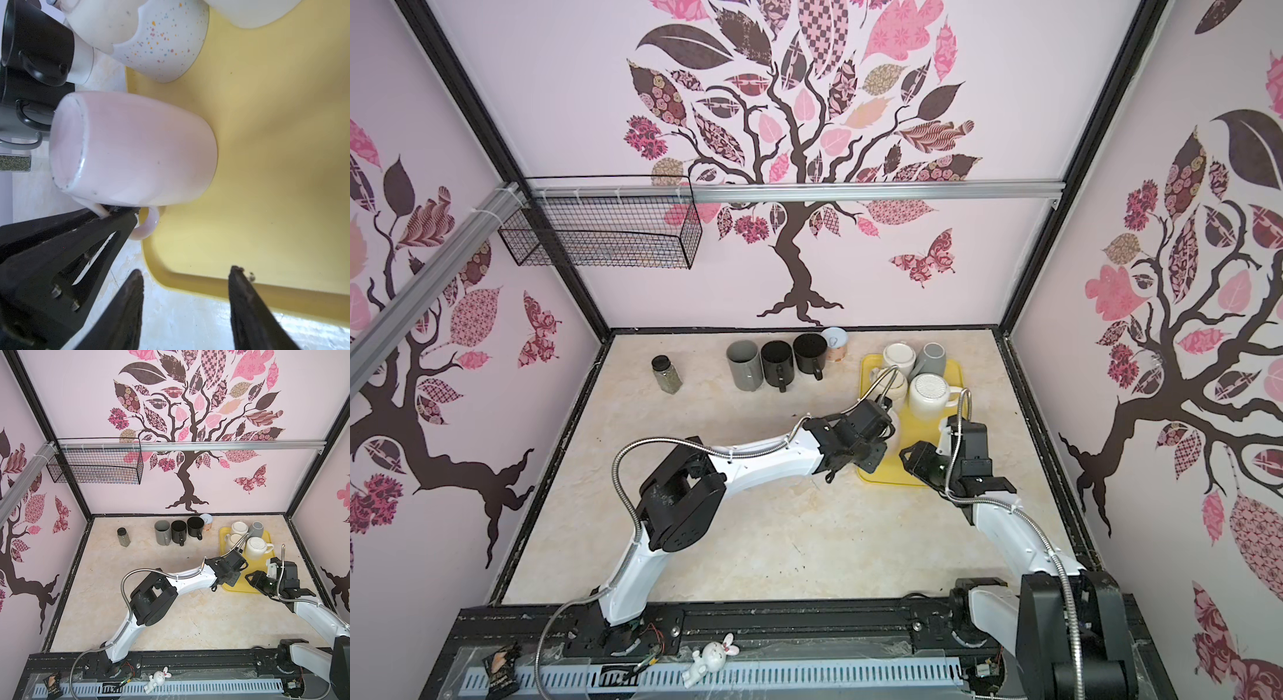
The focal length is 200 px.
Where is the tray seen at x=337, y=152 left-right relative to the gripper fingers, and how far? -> Right by 9.0 centimeters
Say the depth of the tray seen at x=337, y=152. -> 11.4 centimeters
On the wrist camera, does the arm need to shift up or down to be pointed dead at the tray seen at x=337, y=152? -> Up
